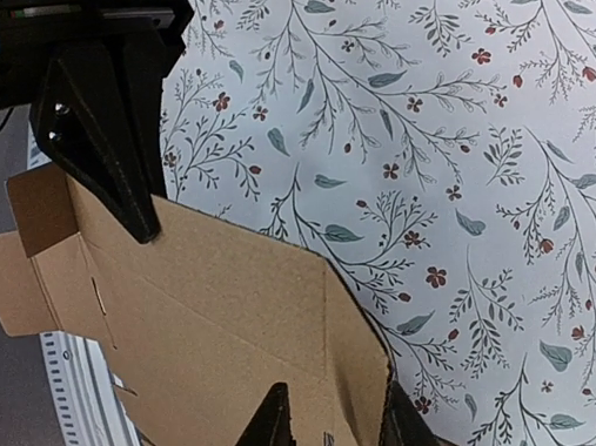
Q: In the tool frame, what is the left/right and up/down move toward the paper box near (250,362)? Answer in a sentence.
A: To center the paper box near (250,362) on the tool axis, the gripper moves 3.1 centimetres left and 3.0 centimetres down.
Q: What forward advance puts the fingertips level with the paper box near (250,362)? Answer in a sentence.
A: Ignoring sideways offset, the paper box near (250,362) is ahead of the fingertips along the tool axis by 3.9 centimetres.
